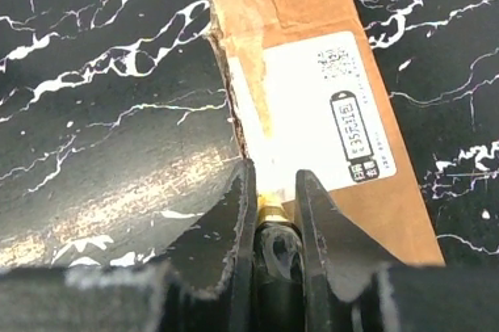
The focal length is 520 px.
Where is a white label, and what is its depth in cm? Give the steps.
Location: (327, 131)
Endpoints: (289, 43), (330, 190)
Apparent span = √((330 − 289)² + (190 − 43)²) = 153 px
Real span ≈ 7.5 cm
Depth = focal length × real span / apparent span = 520 × 7.5 / 153 = 25.5 cm
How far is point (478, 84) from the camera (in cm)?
32.2
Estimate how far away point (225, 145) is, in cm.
31.6
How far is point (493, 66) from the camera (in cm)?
32.5
